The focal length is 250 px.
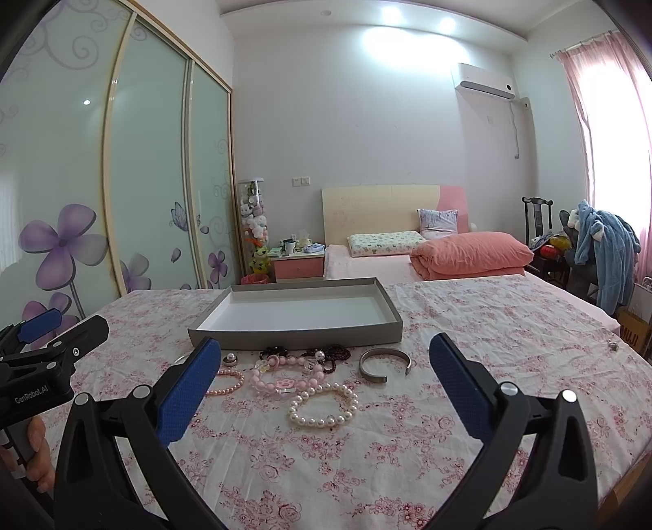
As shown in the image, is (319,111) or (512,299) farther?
(319,111)

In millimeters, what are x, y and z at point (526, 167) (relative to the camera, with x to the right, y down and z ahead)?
(2474, -1192, 2179)

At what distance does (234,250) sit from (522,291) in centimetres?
233.4

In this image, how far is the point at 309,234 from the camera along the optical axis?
2.47 m

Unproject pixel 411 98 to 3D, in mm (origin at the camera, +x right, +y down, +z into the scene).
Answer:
(893, -1726, 2095)

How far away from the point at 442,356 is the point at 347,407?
0.588ft

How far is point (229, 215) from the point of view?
2270mm

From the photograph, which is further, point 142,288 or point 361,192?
point 361,192

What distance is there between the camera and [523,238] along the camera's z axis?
238.4 centimetres

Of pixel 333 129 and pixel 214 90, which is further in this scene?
pixel 333 129

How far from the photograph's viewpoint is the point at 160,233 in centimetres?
125.8

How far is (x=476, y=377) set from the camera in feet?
0.22

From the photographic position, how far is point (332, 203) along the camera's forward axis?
232.8 cm

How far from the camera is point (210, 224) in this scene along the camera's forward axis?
6.131 feet

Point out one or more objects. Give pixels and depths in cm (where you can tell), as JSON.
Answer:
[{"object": "grey tray", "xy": [293, 332], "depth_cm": 33.2}, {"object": "dark bead strand", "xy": [326, 352]}]

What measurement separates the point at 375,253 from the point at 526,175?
2320 millimetres

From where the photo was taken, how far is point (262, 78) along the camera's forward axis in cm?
207.6

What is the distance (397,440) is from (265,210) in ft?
8.00
